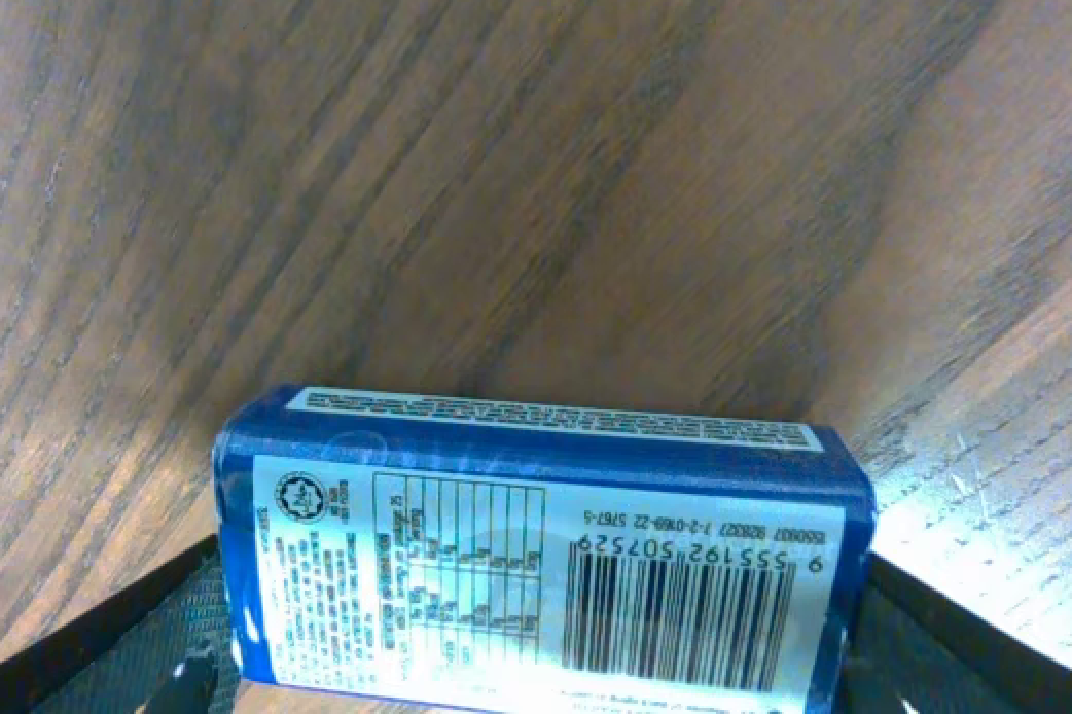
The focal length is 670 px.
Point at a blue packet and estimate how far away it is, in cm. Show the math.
Position in the image: (540, 540)
Edges: (221, 536), (861, 585)
Apparent size = √((861 - 221)² + (585 - 536)²) = 642 px
Actual size ≈ 7.5 cm
Distance from the camera = focal length · actual size / apparent size = 670 · 7.5 / 642 = 7.8 cm
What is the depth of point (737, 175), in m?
0.083
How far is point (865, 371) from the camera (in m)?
0.088
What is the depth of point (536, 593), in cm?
7.8
